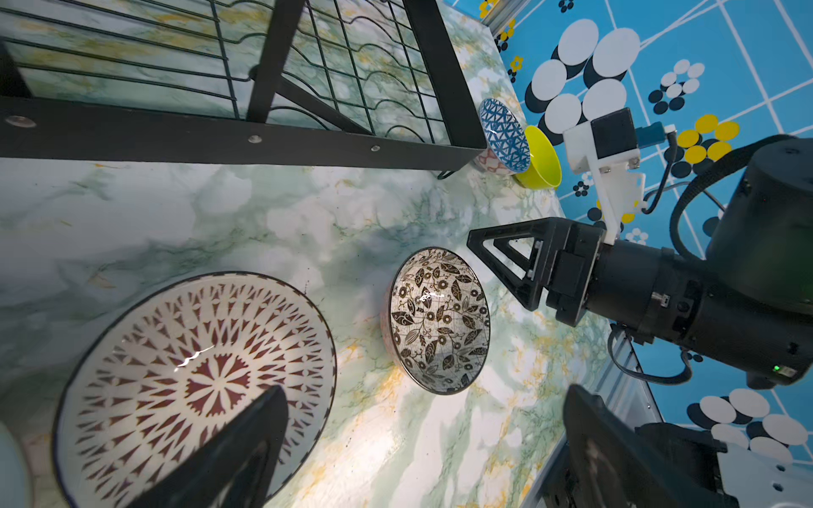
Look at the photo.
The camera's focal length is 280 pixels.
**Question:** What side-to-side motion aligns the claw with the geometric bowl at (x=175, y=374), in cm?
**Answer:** left: 14.7

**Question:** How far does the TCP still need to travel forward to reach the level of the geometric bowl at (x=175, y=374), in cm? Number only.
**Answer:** 5.6

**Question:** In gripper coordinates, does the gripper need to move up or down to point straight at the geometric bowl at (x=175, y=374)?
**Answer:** down

